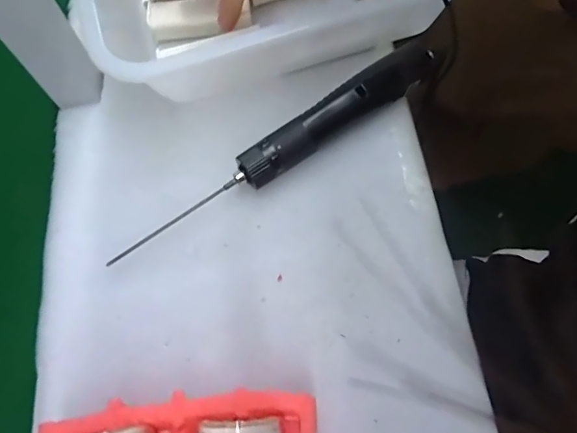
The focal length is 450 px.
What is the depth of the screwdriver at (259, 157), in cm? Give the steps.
Opposite edges: (105, 265), (433, 53)
Physical size across the view ~ 33.6 cm
Size in the image = sqrt((433 - 105)**2 + (265 - 53)**2) = 391 px
Distance = focal length * physical size / size in the image = 450 * 33.6 / 391 = 38.7 cm
